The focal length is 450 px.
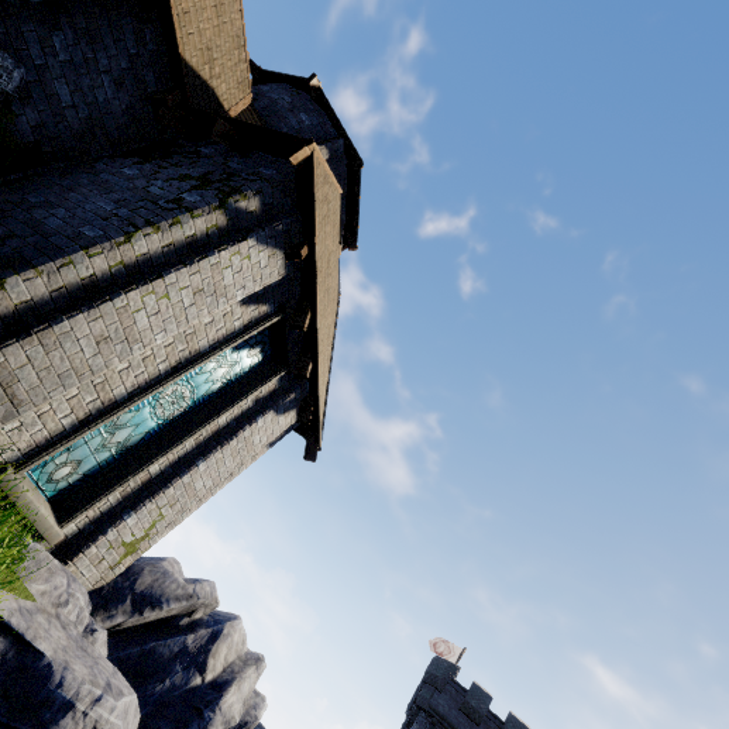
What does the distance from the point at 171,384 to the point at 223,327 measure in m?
1.29

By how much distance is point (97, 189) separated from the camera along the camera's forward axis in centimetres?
652

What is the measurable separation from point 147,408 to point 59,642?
11.0ft

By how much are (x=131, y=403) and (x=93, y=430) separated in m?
0.63

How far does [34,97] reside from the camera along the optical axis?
21.6 ft

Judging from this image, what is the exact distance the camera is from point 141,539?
7858 millimetres

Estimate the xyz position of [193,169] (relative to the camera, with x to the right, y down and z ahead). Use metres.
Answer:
(-2.80, -3.14, 7.29)

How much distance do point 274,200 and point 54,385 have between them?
13.7ft

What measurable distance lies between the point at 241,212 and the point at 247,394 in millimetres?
3499

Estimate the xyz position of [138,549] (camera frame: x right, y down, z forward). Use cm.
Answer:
(-433, 352, 821)

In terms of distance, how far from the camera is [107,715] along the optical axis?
15.8 feet

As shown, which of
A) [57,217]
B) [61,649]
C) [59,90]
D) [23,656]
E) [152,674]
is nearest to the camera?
[23,656]

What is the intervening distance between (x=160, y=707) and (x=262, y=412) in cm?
570

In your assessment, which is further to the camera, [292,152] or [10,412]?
[292,152]

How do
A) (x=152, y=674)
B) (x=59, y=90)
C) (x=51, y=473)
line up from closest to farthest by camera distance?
1. (x=51, y=473)
2. (x=59, y=90)
3. (x=152, y=674)

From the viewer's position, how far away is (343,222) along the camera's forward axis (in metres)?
15.2

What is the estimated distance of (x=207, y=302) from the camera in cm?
678

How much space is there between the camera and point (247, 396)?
343 inches

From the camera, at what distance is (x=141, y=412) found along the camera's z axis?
7130 millimetres

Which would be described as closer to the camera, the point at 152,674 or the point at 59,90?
the point at 59,90

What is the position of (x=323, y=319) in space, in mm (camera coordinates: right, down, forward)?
(-948, -975, 9883)

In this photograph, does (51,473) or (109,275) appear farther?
(51,473)

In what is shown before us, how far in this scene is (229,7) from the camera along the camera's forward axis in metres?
9.50
